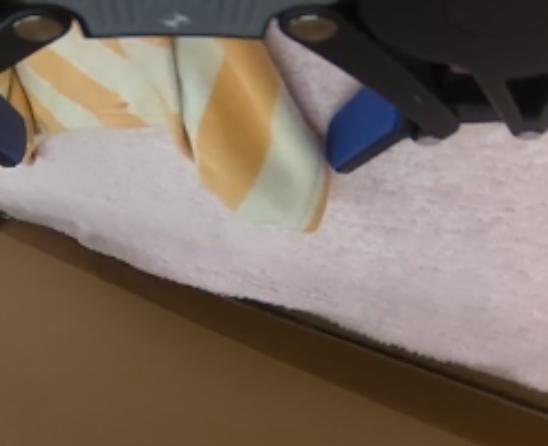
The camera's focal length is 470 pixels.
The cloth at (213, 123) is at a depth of 0.14 m.
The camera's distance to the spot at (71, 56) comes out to 0.18 m.
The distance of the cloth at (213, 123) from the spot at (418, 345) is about 0.13 m.
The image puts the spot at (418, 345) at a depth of 0.20 m.
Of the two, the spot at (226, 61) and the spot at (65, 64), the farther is the spot at (65, 64).
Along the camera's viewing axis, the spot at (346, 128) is 0.13 m out.
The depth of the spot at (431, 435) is 0.19 m.
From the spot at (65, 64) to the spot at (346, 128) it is 0.14 m.
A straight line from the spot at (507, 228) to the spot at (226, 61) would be 0.10 m long.
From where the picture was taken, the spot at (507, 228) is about 0.14 m away.
